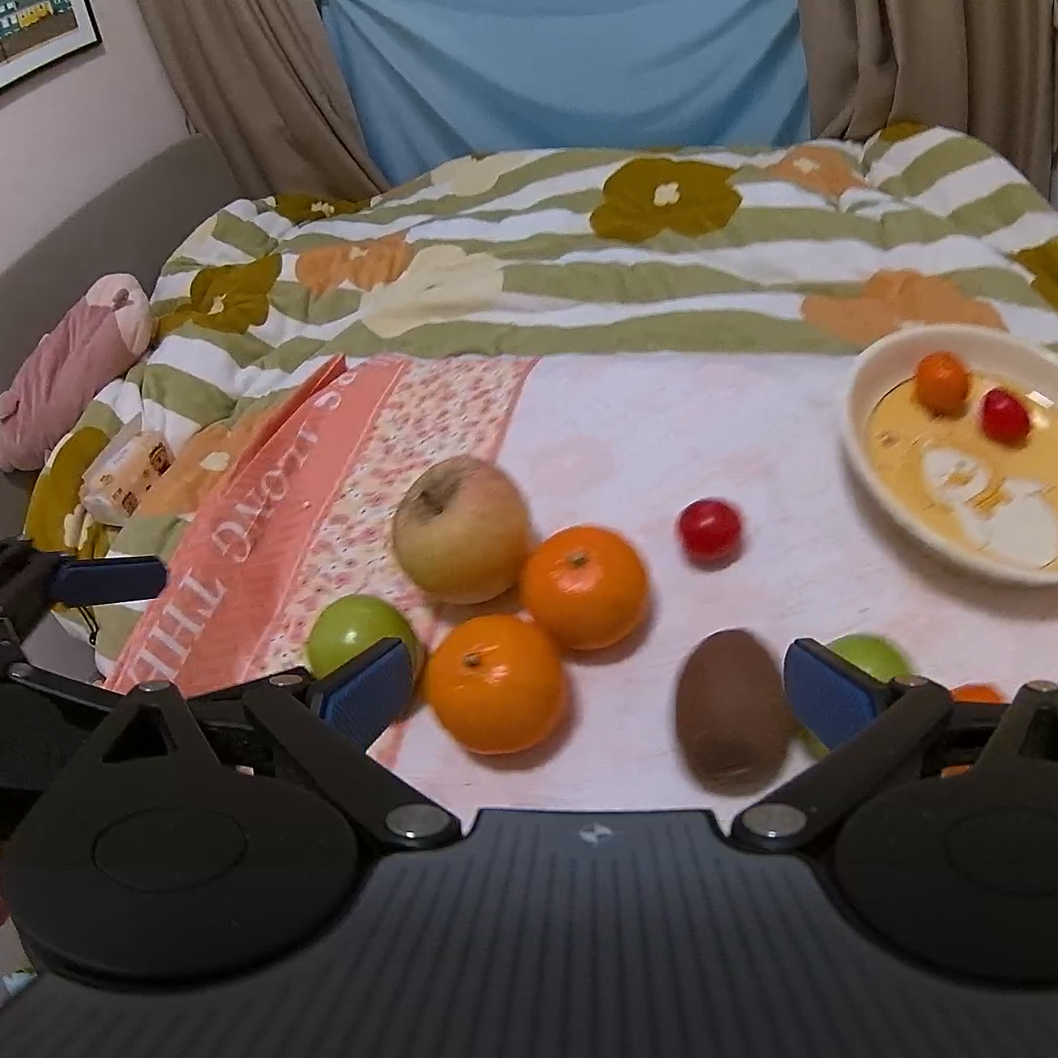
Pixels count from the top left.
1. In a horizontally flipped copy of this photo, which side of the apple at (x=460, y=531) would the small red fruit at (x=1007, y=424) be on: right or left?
Left.
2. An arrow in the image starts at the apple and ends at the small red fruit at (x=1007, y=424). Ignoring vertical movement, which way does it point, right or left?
Right.
